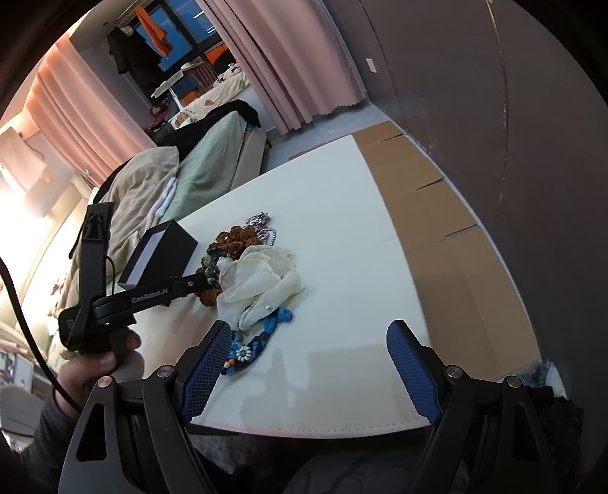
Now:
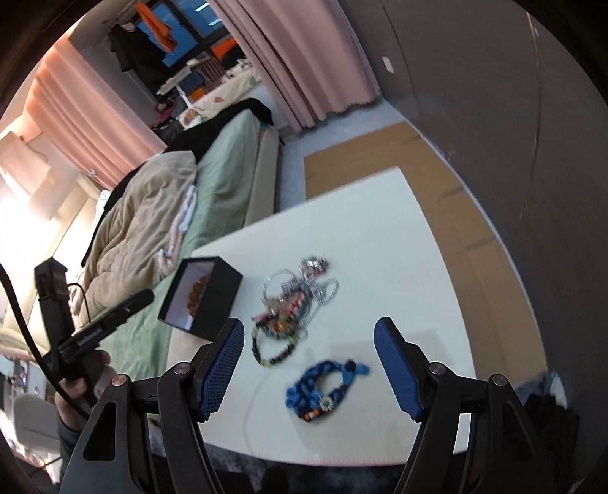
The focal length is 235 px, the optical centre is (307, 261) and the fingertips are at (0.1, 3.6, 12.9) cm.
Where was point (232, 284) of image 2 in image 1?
[187, 248]
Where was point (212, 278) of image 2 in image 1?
[164, 237]
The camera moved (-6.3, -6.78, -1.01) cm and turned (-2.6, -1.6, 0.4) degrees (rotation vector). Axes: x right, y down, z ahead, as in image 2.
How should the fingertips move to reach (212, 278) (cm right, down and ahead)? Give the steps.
Same point in image 1: (164, 237)
Lens distortion: too large to triangulate
Depth by eye ≈ 30.3 cm
Right of the camera ≈ -13.0 cm
Down from the camera ≈ 2.3 cm
From the fingertips = (right, down, depth) - fingertips = (-13.0, 2.3, 30.3) - (0.1, 3.6, 12.9) = (-13.1, -1.3, 17.4) cm
Between the fingers? no
